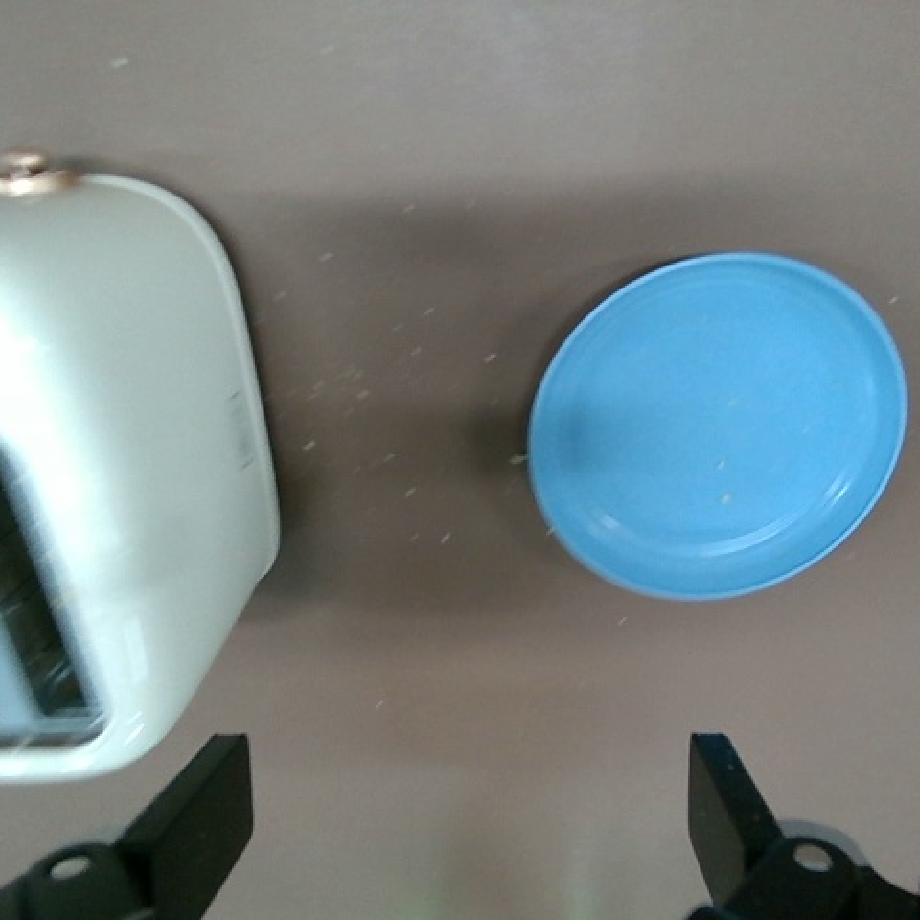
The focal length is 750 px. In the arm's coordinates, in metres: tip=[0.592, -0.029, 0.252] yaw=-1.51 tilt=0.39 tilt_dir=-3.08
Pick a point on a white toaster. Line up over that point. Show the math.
White toaster: at (89, 518)
Spot straight below the gripper: (498, 357)
Gap right in the image ≈ -0.137 m
Gap up in the image ≈ 0.001 m
Image right, in the arm's axes = (cos(yaw), sin(yaw)) = (cos(-1.51), sin(-1.51)) = (0.061, -0.998)
Image up, in the arm's axes = (-sin(yaw), cos(yaw)) = (0.998, 0.061)
Move = gap right * image right + gap up * image up = -0.137 * (0.061, -0.998) + 0.001 * (0.998, 0.061) = (-0.007, 0.137) m
Goal = tip + move = (0.592, -0.029) + (-0.007, 0.137) = (0.585, 0.108) m
Distance to move = sqrt((-0.007)^2 + 0.137^2) = 0.137 m
Lined up already (within 0.02 m)? 0.137 >= 0.02, so no
